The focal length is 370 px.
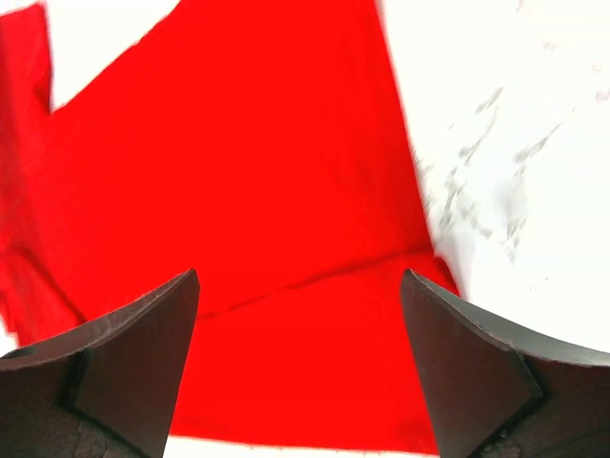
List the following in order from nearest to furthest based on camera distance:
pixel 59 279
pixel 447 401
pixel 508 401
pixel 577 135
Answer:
1. pixel 508 401
2. pixel 447 401
3. pixel 577 135
4. pixel 59 279

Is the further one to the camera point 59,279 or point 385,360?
point 59,279

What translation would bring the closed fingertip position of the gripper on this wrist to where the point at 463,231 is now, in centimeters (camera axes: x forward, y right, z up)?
(5.6, 9.0, 2.0)

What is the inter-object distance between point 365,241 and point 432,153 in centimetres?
6.5

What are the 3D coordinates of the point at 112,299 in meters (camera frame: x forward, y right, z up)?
(0.382, -0.196, -0.071)

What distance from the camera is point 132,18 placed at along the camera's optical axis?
0.333m

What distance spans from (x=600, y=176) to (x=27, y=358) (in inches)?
8.72

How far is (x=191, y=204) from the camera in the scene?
309 mm

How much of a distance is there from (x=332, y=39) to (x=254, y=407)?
0.273 m

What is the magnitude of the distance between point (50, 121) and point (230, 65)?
268mm

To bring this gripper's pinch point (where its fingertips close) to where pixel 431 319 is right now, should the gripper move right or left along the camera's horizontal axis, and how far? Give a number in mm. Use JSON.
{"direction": "right", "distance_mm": 41}

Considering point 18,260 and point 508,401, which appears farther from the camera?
point 18,260

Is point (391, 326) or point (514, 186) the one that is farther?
point (391, 326)

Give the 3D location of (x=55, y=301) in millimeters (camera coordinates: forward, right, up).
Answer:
(437, -293, -84)

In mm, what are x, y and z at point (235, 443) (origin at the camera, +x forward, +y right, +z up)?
(312, -57, -180)

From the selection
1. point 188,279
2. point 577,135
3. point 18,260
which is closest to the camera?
point 188,279

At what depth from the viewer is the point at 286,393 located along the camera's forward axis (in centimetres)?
27.6

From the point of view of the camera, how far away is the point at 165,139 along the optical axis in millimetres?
319

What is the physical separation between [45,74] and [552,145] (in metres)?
0.492

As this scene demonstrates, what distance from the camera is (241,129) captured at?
27.5 cm

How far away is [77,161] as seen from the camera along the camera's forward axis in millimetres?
392

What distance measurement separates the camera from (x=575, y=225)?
0.178 meters

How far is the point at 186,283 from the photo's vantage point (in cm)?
13.6

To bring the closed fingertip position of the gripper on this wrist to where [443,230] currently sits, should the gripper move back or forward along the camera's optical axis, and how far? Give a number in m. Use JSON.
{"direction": "forward", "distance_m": 0.061}

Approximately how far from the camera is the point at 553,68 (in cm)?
17.7

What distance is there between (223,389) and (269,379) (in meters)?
0.053

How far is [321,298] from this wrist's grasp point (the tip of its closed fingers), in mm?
107
